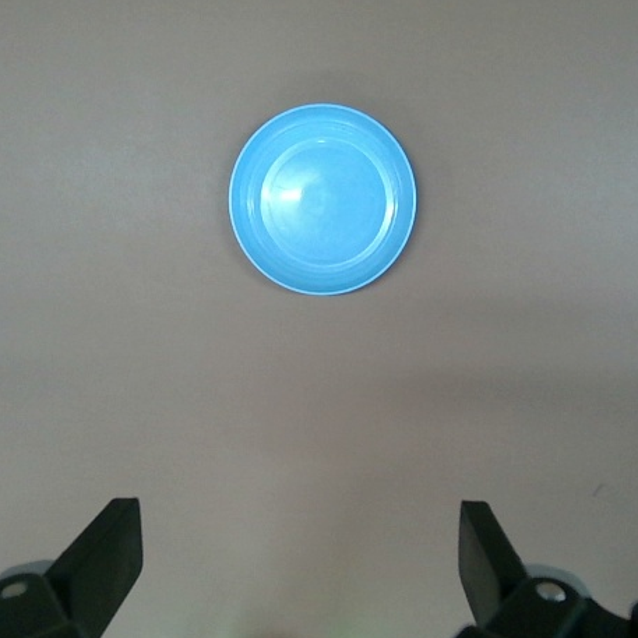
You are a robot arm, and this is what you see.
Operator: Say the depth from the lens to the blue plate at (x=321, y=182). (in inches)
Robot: 23.2 in.
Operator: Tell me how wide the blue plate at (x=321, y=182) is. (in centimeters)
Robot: 19.8 cm.
